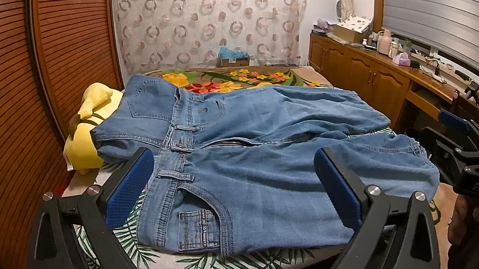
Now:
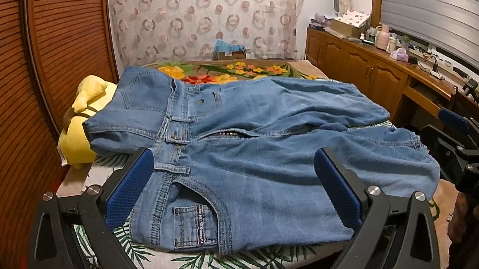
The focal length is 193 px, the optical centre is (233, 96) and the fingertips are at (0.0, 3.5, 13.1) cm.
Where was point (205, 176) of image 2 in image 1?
[209, 182]
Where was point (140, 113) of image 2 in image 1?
[145, 122]
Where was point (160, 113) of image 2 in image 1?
[165, 122]
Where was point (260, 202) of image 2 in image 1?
[261, 207]
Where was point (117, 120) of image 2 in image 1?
[123, 128]
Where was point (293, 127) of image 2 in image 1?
[293, 136]
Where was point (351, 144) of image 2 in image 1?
[350, 152]
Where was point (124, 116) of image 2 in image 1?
[130, 125]
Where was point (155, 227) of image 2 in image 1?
[161, 231]
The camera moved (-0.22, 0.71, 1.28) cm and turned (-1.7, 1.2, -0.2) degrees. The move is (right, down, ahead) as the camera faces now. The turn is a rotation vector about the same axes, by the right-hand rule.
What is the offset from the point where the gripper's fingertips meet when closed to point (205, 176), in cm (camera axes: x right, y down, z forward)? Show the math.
Same point in image 1: (209, 182)
Lens distortion: small
With the camera's turn undone = (209, 182) rotated by (1.7, -1.2, 0.2) degrees = (205, 175)
Shift in y = 175 − 176 = -1 px, too small to triangulate
Depth ≈ 23.6 cm
Right of the camera ≈ -3.7 cm
Down from the camera ≈ 10.5 cm
Offset = (right, down, depth) − fingertips = (-3.7, 10.5, 23.6) − (0.0, 3.5, 13.1) = (-3.7, 7.0, 10.5) cm
Between the fingers? no
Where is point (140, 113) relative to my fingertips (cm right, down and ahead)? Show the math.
Same point in image 1: (145, 122)
Lens distortion: small
With the camera's turn undone = (145, 122) rotated by (1.7, -1.2, 0.2) degrees = (140, 116)
Shift in y = 116 − 113 = 3 px, too small to triangulate
Depth ≈ 33.2 cm
Right of the camera ≈ -17.7 cm
Down from the camera ≈ 3.3 cm
Offset = (right, down, depth) − fingertips = (-17.7, 3.3, 33.2) − (0.0, 3.5, 13.1) = (-17.7, -0.2, 20.1) cm
Between the fingers? no
